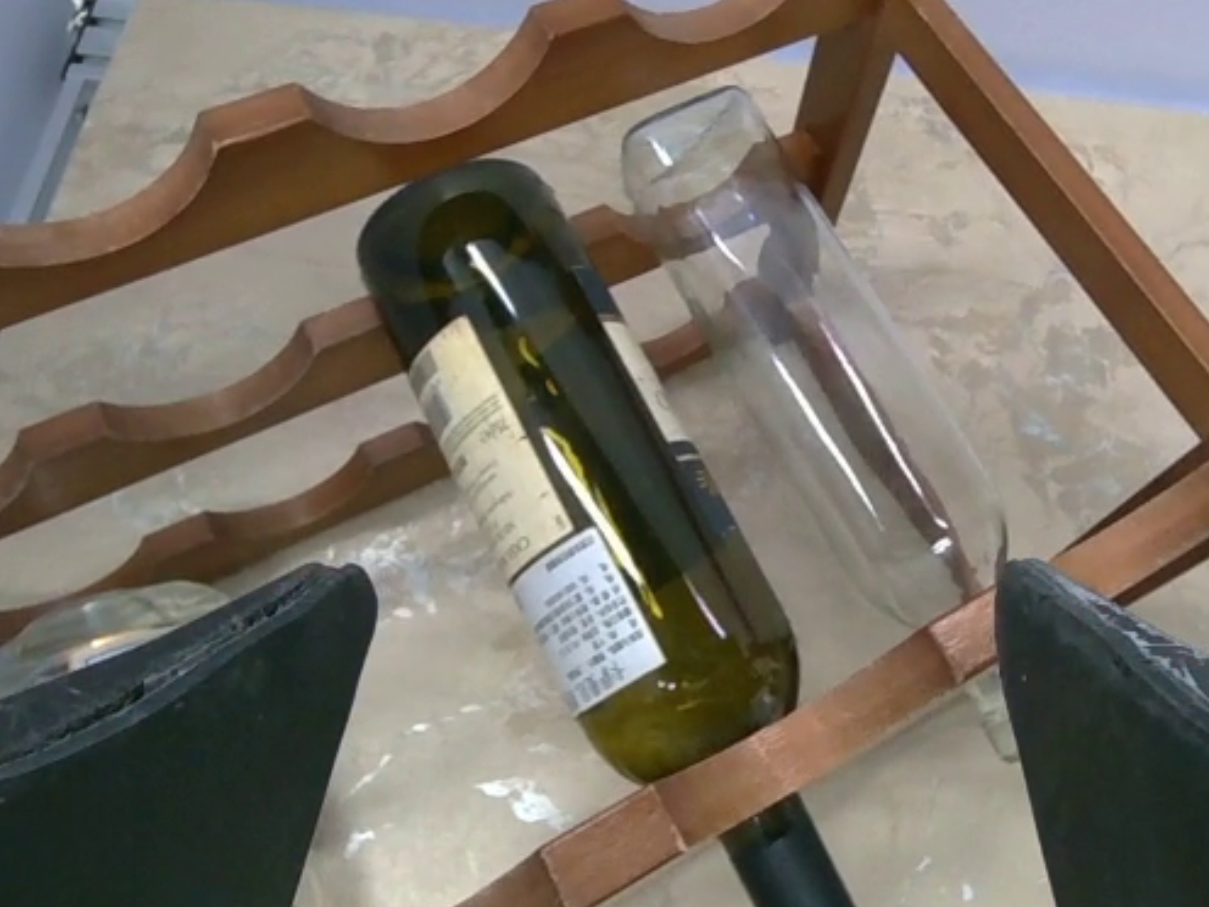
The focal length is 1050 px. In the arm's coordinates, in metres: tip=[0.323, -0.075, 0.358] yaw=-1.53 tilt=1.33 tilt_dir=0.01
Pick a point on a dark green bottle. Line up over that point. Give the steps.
Dark green bottle: pixel (627, 561)
Going straight down, the gripper lands at: (615, 845)
Error right in the picture: about -0.004 m
Error up in the picture: about 0.057 m
Picture right, in the arm's axes = (cos(yaw), sin(yaw)) = (cos(-1.53), sin(-1.53)) = (0.041, -0.999)
Picture up, in the arm's axes = (-sin(yaw), cos(yaw)) = (0.999, 0.041)
Move = error right * picture right + error up * picture up = -0.004 * (0.041, -0.999) + 0.057 * (0.999, 0.041) = (0.057, 0.006) m
Goal = tip + move = (0.323, -0.075) + (0.057, 0.006) = (0.380, -0.069) m
Distance to move = sqrt(0.057^2 + 0.006^2) = 0.057 m
Already lined up (within 0.02 m)? 0.057 >= 0.02, so no
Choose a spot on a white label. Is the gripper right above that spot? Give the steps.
White label: pixel (576, 598)
Going straight down, the gripper lands at: (615, 845)
Error right in the picture: about -0.018 m
Error up in the picture: about 0.048 m
Picture right, in the arm's axes = (cos(yaw), sin(yaw)) = (cos(-1.53), sin(-1.53)) = (0.041, -0.999)
Picture up, in the arm's axes = (-sin(yaw), cos(yaw)) = (0.999, 0.041)
Move = error right * picture right + error up * picture up = -0.018 * (0.041, -0.999) + 0.048 * (0.999, 0.041) = (0.047, 0.020) m
Goal = tip + move = (0.323, -0.075) + (0.047, 0.020) = (0.370, -0.055) m
Distance to move = sqrt(0.047^2 + 0.020^2) = 0.051 m
Lined up (within 0.02 m)? 0.051 >= 0.02, so no
